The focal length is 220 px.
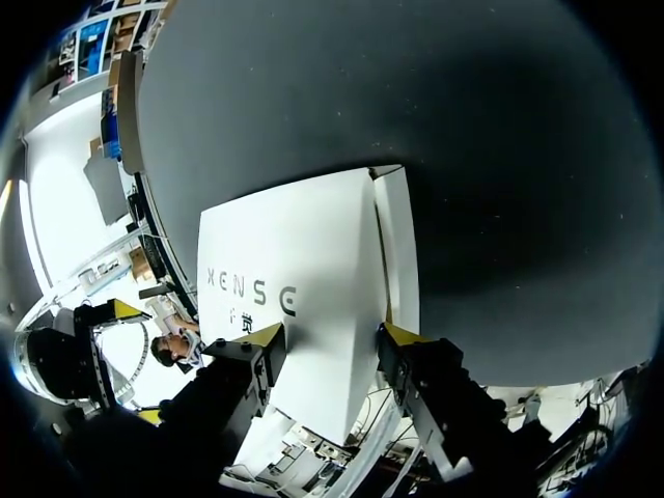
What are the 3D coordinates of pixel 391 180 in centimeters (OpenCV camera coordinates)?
(2.8, -3.4, 10.1)

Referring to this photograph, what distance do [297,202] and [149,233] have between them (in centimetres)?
133.2

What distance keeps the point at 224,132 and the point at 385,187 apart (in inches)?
7.41

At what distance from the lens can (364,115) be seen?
0.110m

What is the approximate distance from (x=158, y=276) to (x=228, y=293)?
4.533 ft

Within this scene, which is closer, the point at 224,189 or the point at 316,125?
the point at 316,125

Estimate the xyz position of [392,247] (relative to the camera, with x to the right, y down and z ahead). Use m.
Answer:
(0.029, -0.001, 0.107)

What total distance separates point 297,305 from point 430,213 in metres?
0.093

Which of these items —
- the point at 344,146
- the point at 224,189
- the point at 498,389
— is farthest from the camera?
the point at 498,389

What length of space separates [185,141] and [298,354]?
0.329 meters

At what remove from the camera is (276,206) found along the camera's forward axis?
0.129 meters

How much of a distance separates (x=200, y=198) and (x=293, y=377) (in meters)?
0.277

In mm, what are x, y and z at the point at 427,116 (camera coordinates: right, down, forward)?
(49, -70, 91)

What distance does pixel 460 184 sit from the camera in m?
0.098

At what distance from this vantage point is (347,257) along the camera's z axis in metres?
0.103

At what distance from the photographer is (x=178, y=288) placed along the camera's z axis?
107.7 cm

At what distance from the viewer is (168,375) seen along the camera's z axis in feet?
6.814

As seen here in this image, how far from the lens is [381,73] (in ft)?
0.298

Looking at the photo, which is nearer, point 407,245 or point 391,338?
point 391,338

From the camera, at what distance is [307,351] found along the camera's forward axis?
4.63 inches

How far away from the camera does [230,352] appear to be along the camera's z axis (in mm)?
74

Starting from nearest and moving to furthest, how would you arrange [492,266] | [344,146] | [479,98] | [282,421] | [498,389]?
[479,98], [492,266], [344,146], [498,389], [282,421]

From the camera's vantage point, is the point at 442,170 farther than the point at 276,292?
No
